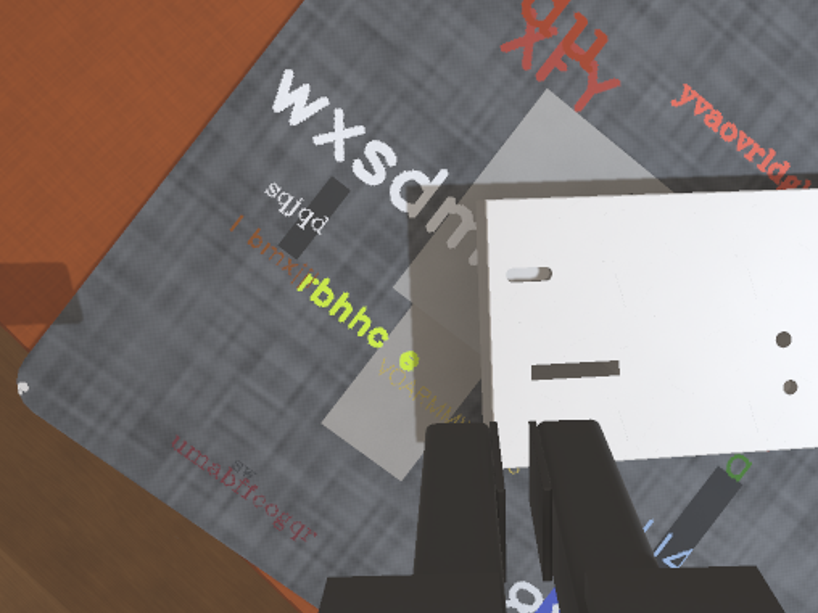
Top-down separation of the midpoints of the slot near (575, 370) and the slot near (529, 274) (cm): 4.0
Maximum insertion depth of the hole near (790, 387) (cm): 0.5
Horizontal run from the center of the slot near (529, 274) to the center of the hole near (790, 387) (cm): 11.1
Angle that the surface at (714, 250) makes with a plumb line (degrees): 90
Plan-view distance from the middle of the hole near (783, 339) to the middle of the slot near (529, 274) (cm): 10.2
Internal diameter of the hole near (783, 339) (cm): 0.6
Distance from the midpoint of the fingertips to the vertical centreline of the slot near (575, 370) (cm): 4.4
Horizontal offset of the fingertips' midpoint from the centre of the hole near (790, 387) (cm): 12.9
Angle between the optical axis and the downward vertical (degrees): 7
